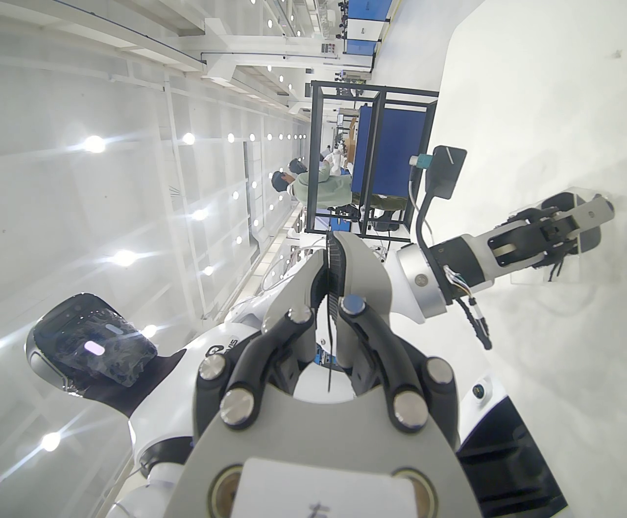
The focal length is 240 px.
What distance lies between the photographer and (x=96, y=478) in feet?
8.886

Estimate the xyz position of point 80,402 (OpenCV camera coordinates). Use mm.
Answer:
(-3094, 1976, 2674)

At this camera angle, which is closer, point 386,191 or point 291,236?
point 386,191

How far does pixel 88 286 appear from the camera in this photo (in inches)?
110.47

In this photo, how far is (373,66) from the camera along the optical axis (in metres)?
5.511

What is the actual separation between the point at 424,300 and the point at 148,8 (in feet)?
16.748

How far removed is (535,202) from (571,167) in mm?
58

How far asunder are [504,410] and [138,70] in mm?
5073

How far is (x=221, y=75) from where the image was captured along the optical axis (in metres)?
4.333

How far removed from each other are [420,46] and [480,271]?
3785 millimetres

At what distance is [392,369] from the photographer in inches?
2.63

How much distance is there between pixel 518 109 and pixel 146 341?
0.807 m

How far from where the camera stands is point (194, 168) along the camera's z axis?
437.2 centimetres

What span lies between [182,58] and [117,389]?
15.903 ft

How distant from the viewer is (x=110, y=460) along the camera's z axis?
2938mm

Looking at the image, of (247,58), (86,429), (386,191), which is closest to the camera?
(386,191)

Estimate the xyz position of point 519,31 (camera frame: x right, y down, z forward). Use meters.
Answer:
(0.306, -0.335, 0.326)

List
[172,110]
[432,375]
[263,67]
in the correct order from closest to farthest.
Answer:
[432,375], [172,110], [263,67]

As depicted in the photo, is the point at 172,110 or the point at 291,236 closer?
the point at 172,110

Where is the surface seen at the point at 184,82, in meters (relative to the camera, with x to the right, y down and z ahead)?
(-2.423, -2.990, 3.984)

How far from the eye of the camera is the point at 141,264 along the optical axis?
11.511 ft

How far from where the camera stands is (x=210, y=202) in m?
4.891
